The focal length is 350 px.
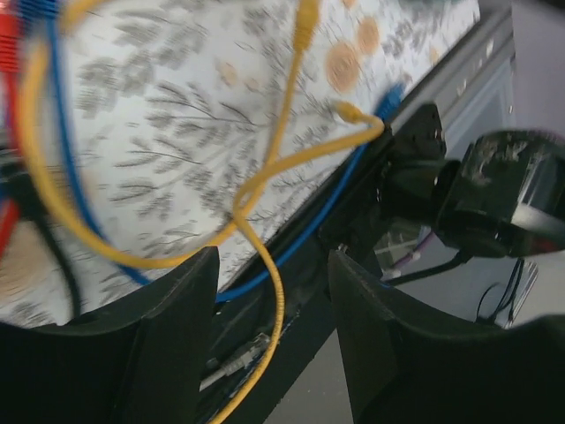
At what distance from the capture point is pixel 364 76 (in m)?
0.297

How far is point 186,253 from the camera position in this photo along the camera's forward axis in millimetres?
225

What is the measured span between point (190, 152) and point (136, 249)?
0.067m

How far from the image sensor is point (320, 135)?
278mm

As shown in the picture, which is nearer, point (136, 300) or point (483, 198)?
point (136, 300)

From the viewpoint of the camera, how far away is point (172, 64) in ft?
0.648

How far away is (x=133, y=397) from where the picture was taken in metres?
0.064

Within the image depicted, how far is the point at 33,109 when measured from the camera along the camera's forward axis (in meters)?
0.152

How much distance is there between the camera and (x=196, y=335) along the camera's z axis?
0.108 meters

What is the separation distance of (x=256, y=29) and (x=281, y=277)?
0.182 metres

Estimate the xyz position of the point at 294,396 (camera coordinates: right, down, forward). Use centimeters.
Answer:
(1.7, 16.7, 31.8)

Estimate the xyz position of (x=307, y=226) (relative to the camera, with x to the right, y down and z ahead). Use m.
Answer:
(0.027, 0.009, 0.288)

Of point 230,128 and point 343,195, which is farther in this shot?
point 343,195

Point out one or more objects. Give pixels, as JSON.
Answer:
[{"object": "yellow cable", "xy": [264, 177]}]

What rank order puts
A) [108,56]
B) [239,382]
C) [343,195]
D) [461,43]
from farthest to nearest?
[461,43], [343,195], [239,382], [108,56]

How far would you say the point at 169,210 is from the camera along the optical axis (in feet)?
0.698

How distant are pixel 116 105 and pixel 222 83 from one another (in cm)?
6.7

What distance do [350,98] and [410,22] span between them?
10.8 centimetres
